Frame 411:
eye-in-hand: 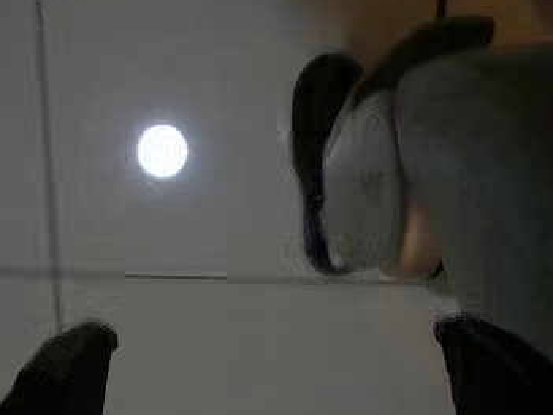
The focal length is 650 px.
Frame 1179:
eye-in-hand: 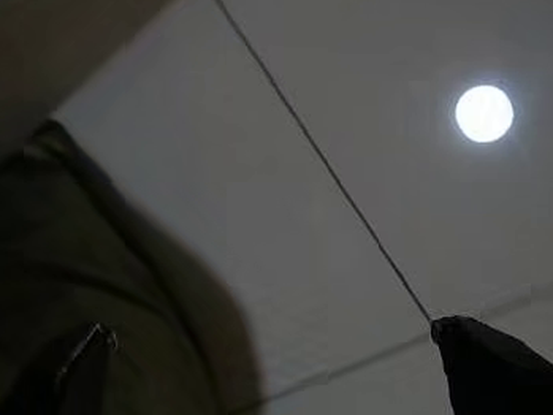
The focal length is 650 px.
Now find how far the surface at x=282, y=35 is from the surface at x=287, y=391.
35.5 centimetres.
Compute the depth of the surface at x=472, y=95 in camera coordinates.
56.0 centimetres.
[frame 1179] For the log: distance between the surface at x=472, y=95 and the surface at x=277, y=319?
27.5 centimetres.
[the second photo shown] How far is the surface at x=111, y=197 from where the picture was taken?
62.5 centimetres.
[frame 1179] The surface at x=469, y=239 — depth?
59.9 centimetres.
